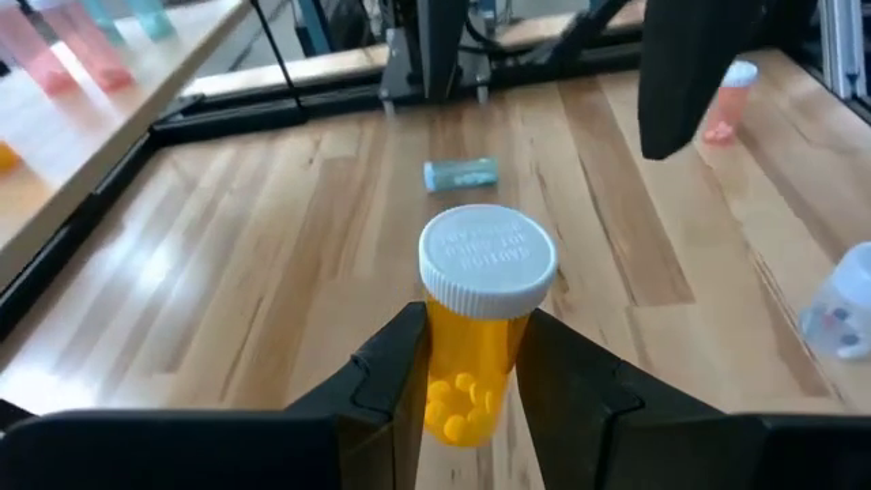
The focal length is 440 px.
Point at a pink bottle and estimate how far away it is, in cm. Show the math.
Location: (95, 63)
Edges: (70, 50), (97, 27)
Span in pixels = √((97 - 70)² + (50 - 27)²) = 35 px
Actual span ≈ 2.4 cm
Depth = focal length × actual span / span in pixels = 440 × 2.4 / 35 = 30.2 cm
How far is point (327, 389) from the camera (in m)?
0.064
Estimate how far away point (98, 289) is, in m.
0.404
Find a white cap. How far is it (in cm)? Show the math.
Location: (485, 249)
Edges: (419, 262), (555, 262)
Span in pixels = 555 - 419 = 136 px
Actual span ≈ 2.6 cm
Depth = focal length × actual span / span in pixels = 440 × 2.6 / 136 = 8.4 cm
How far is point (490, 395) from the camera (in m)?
0.103
